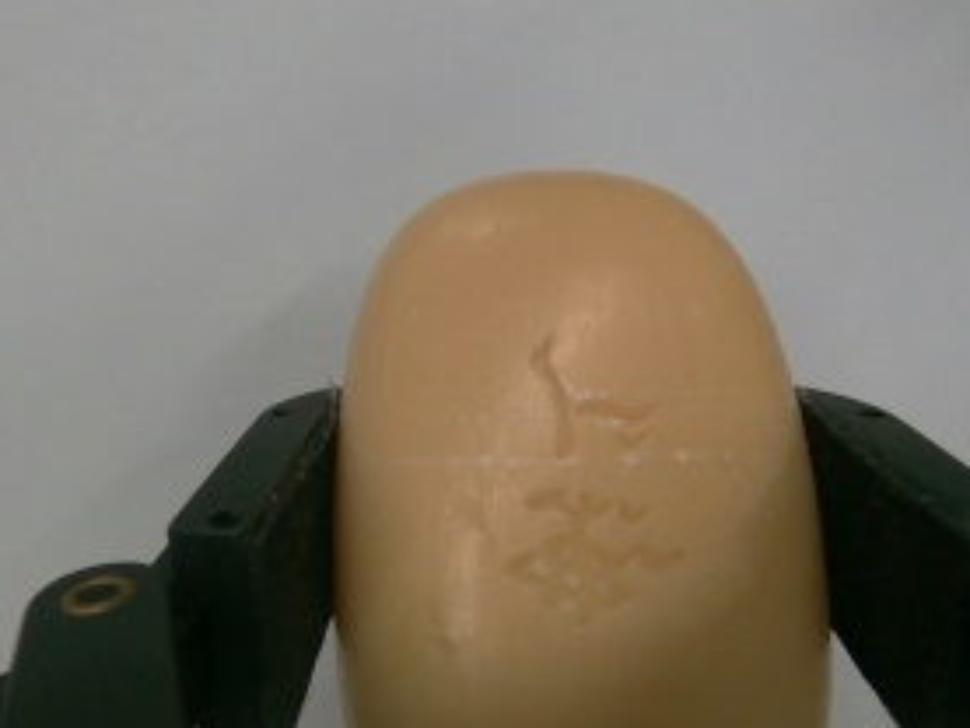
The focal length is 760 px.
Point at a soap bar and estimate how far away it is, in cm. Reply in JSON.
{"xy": [583, 589], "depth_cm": 7.2}
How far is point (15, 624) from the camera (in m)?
0.137
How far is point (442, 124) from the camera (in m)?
0.182
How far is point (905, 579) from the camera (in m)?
0.073
